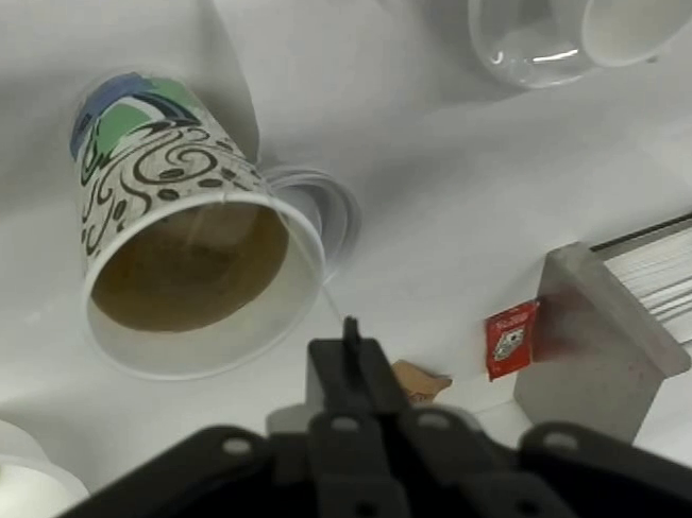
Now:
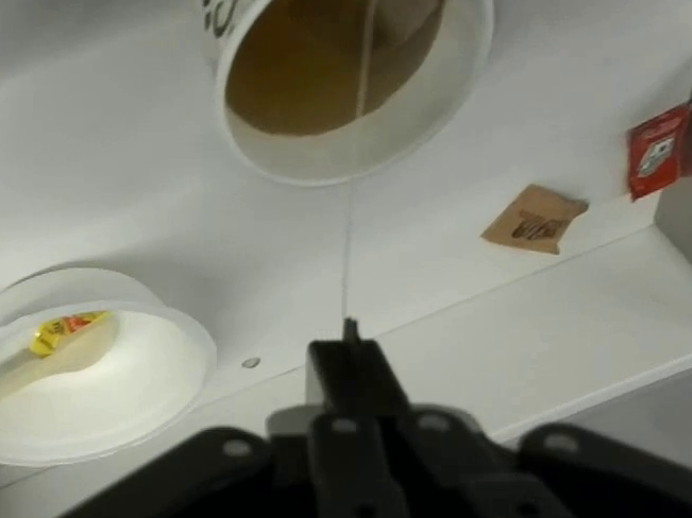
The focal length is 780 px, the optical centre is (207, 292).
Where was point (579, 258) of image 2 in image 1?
hidden
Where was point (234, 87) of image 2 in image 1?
[99, 294]
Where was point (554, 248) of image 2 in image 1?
hidden
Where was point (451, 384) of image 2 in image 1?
out of view
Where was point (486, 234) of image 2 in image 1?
hidden
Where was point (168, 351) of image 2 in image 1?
[47, 499]
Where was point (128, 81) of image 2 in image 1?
[25, 253]
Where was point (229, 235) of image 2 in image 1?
[115, 390]
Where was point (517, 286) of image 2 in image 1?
hidden
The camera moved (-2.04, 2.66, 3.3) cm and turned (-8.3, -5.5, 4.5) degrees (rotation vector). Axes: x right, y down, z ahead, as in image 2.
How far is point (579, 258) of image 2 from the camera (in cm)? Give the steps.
In image 1: hidden, so can't triangulate
Estimated depth ~ 57.9 cm
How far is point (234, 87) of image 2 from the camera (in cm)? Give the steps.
In image 1: (99, 294)
Lens distortion: small
Without the rotation = (99, 294) rotated by (8.3, 5.5, -4.5) degrees = (170, 186)
Disparity in y = 186 - 87 = 99 px
Pixels from centre = 186 - 292 = -106 px
Depth = (focal length * move down - pixels from centre * move ahead) / disparity = (780 * 2.66 - (-106) * 3.3) / 99 = (2074.8 - (-349.8)) / 99 = 2424.6 / 99 = 24.5 cm
